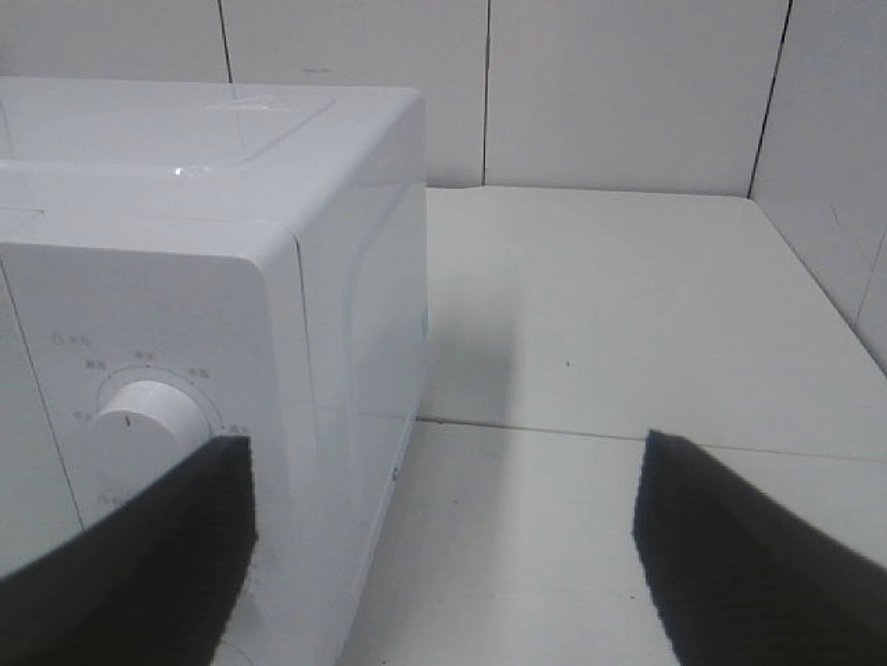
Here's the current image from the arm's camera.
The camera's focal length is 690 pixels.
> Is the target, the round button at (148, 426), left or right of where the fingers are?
left
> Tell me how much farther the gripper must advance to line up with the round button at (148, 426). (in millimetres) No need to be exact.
~107 millimetres
